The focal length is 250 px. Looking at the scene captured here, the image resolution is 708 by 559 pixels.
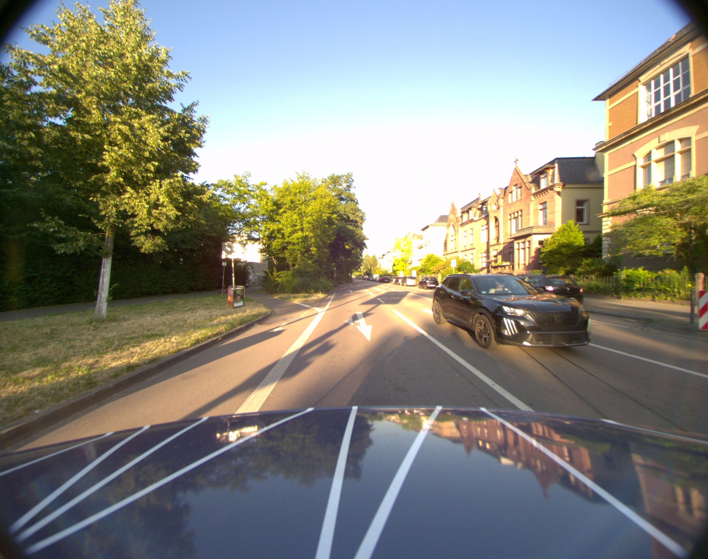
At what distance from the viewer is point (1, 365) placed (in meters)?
4.42

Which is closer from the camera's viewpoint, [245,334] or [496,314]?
[496,314]

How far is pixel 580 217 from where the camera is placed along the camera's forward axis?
2739 cm

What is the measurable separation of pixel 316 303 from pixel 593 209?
28428 millimetres

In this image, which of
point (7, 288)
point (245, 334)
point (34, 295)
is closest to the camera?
point (245, 334)

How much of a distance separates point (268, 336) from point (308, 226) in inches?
659

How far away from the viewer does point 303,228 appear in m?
27.8

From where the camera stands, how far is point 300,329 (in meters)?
8.23

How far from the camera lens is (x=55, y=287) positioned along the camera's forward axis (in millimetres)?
13569

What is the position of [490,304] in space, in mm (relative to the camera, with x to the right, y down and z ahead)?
(2853, 472, 5255)

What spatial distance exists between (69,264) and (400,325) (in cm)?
1912

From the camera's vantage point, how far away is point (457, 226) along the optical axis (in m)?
45.2

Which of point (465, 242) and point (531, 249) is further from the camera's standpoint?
point (465, 242)

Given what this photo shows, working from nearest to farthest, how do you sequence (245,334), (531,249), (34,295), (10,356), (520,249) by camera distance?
(10,356)
(245,334)
(34,295)
(531,249)
(520,249)

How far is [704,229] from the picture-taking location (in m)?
12.3

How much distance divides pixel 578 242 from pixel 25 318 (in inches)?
1348

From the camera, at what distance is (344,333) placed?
7.53 m

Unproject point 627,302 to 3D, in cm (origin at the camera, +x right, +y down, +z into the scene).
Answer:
(1390, 100, 1270)

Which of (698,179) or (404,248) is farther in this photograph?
(404,248)

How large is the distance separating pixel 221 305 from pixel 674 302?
21.8m

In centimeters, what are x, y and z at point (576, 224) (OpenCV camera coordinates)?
(2162, -566, 2427)

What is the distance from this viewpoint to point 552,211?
24591 millimetres

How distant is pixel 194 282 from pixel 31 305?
40.8 ft
